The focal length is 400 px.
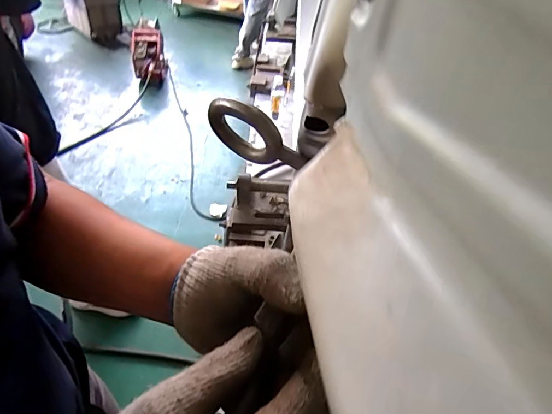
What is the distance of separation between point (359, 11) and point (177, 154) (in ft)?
7.715

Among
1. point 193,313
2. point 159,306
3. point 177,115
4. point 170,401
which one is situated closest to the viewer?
point 170,401

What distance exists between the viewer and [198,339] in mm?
308

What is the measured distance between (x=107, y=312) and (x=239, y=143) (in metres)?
1.466

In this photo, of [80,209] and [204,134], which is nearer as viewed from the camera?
[80,209]

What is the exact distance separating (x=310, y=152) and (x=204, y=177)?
199.4 cm

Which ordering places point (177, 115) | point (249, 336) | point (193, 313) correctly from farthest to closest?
point (177, 115), point (193, 313), point (249, 336)

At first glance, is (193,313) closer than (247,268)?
No

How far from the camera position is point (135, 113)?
270.2 cm

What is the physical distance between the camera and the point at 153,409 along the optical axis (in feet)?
0.704

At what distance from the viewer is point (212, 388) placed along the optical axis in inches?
9.00

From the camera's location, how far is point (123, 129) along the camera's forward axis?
2.517 metres

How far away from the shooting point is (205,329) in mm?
300

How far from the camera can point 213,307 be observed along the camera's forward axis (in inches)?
11.42

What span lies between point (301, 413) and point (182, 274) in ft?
0.460

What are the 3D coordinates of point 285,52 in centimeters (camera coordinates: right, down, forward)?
(5.2, -83.7, 218.8)

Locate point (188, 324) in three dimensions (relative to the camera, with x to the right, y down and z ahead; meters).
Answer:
(-0.066, 0.090, 0.307)

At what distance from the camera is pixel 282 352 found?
24.8 cm

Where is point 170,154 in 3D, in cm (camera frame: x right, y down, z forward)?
(-62.7, -31.4, 240.6)

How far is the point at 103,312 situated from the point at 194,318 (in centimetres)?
145.3

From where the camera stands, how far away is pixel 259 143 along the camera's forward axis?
5.308 ft

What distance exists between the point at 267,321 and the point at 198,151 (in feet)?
7.390

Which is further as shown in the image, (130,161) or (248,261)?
(130,161)
